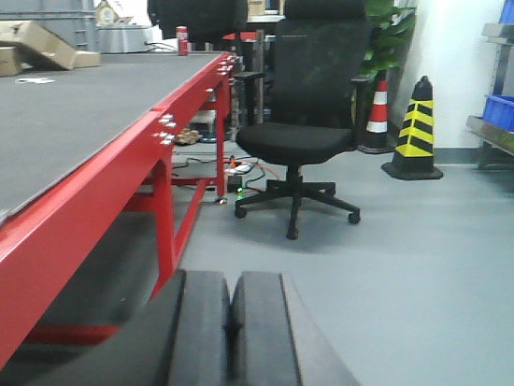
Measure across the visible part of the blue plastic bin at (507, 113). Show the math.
Real size ≈ 18.4 cm
Edge pixels: (505, 129), (510, 97)
Apparent size = √((510 − 505)² + (129 − 97)²) = 32 px
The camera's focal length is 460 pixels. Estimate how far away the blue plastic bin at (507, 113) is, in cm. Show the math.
Distance from the camera = focal length × real size / apparent size = 460 × 18.4 / 32 = 264.5 cm
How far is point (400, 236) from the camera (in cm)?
217.1
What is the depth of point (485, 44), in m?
2.85
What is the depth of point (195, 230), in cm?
229.9
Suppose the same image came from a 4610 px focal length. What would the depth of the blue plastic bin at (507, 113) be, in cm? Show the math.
Distance from the camera = focal length × real size / apparent size = 4610 × 18.4 / 32 = 2650.8 cm
